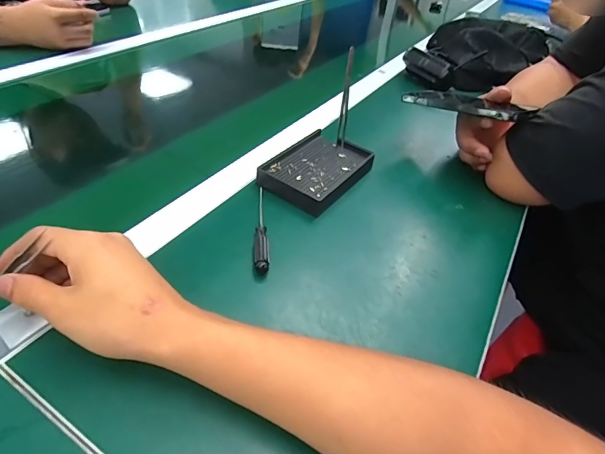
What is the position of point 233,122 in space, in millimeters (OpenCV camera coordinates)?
(-353, -533, 2025)

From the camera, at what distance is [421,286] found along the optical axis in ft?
1.26

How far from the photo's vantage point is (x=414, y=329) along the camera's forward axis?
1.132 feet

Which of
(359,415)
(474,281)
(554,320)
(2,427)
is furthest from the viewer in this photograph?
(554,320)

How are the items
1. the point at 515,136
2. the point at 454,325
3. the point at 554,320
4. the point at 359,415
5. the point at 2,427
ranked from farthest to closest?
the point at 554,320, the point at 515,136, the point at 454,325, the point at 2,427, the point at 359,415

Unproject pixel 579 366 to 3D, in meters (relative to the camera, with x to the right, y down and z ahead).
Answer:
(0.378, 0.191, 0.541)

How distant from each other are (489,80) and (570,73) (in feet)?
0.43

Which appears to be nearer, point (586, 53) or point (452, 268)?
point (452, 268)

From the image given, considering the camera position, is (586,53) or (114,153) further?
(114,153)

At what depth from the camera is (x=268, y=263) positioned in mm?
367

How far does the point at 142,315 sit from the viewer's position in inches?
10.16

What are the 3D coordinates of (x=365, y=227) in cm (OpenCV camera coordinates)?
(7.1, 0.1, 44.3)

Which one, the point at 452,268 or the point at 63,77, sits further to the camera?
the point at 63,77

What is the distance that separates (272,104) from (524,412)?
188.5 cm

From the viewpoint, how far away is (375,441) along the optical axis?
0.735 ft

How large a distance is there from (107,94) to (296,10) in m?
0.62

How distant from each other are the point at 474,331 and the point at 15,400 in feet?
1.17

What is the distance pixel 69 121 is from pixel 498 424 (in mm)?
1167

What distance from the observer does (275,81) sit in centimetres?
186.8

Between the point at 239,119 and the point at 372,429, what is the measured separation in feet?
6.40

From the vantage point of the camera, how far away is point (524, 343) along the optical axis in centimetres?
73.2

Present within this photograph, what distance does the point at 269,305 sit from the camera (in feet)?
1.15

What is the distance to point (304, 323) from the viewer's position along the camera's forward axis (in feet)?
1.11
